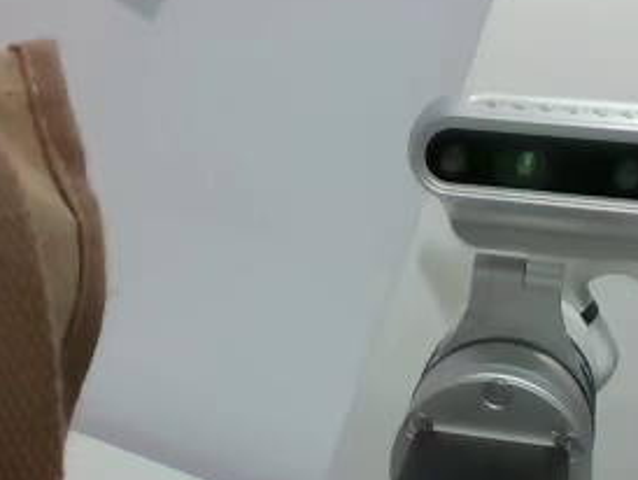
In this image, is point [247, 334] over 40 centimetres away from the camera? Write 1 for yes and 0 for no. 1
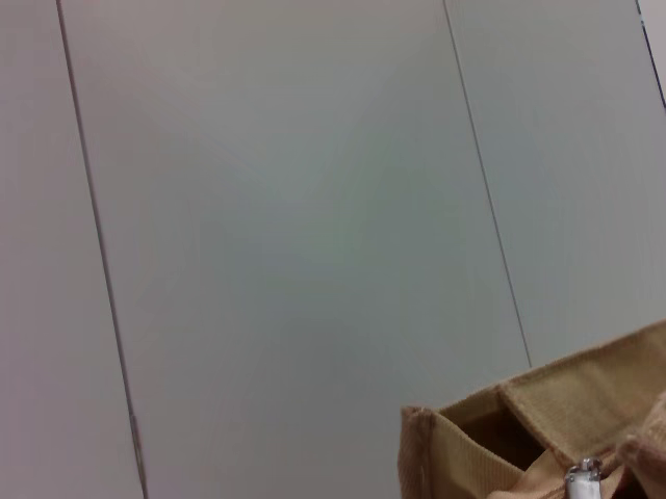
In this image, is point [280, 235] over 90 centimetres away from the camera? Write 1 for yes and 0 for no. 0
